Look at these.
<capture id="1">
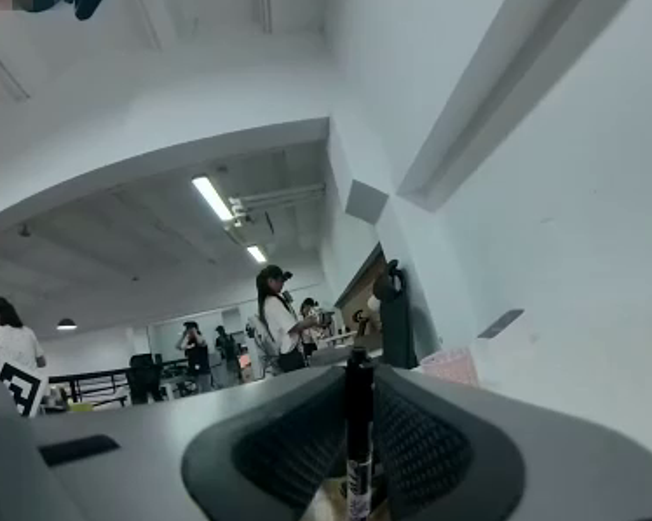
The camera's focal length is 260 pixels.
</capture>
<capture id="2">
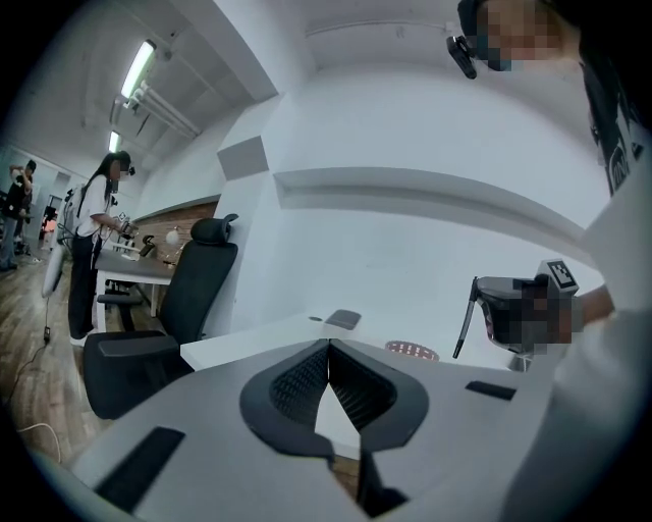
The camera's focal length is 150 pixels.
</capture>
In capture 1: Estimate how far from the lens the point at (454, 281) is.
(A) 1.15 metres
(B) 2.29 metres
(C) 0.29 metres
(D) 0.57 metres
(A)
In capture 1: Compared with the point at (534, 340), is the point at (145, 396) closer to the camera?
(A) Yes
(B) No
(B)
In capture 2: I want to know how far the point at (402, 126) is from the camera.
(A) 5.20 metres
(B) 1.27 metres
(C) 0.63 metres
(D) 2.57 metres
(C)
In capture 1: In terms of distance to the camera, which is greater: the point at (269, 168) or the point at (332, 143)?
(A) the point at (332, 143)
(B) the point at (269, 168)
(B)
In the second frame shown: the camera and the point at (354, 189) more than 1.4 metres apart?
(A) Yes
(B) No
(B)
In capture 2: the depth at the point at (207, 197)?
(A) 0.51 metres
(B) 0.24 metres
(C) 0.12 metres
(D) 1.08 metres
(D)
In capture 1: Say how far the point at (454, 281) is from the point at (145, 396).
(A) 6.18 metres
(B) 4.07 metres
(B)
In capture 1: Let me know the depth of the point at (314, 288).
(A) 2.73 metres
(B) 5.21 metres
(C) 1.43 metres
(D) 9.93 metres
(B)
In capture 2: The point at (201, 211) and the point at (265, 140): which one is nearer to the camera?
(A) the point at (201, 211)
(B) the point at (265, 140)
(B)
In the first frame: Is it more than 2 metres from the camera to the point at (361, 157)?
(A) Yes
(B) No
(B)
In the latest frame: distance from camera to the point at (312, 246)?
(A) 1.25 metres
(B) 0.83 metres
(B)
